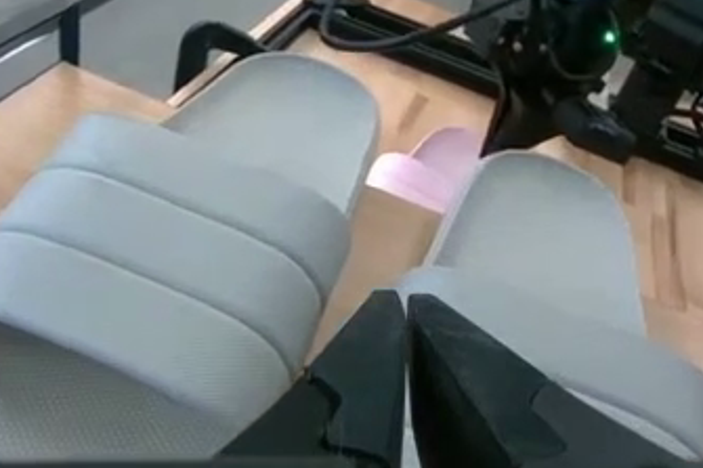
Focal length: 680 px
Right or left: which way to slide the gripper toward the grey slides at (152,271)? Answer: Left, I think.
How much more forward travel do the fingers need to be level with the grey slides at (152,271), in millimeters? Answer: The grey slides at (152,271) is 70 millimeters ahead.
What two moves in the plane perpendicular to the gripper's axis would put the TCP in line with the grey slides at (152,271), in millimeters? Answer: The gripper should go 62 millimeters left and 25 millimeters down.
